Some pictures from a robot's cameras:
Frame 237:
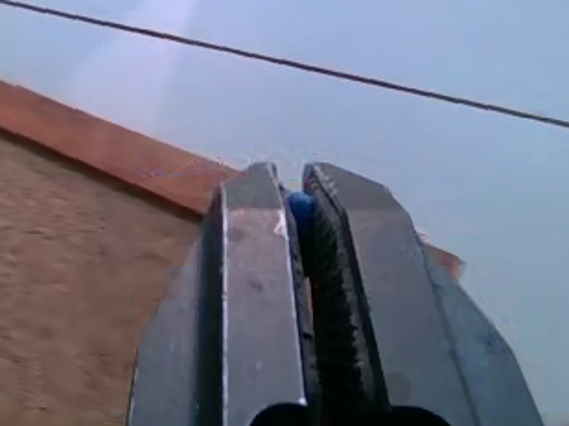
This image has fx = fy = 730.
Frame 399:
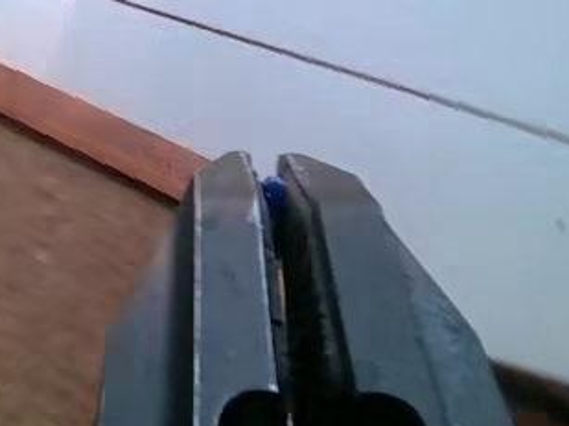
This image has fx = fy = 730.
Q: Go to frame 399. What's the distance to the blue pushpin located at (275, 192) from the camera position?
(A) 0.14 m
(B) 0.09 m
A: B
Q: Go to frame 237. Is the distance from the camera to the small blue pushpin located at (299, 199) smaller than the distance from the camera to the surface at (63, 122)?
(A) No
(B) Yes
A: B
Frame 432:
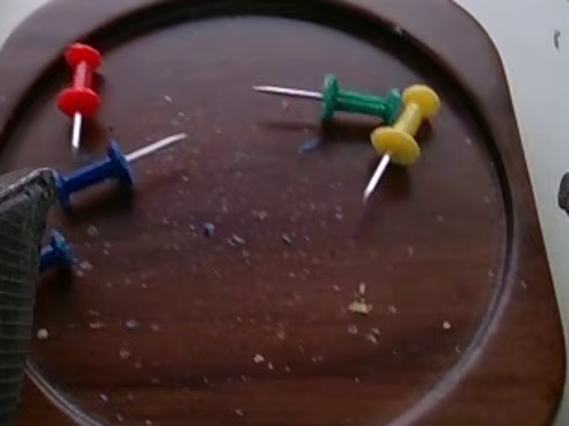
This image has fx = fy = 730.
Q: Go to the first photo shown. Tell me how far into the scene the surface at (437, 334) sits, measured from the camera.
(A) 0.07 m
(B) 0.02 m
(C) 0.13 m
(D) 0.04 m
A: A
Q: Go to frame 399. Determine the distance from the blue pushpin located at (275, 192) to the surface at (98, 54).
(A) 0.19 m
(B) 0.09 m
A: A
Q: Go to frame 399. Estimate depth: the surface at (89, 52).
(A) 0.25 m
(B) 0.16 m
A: A
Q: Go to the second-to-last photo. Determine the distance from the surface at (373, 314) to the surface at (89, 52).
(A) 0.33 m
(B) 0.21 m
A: B
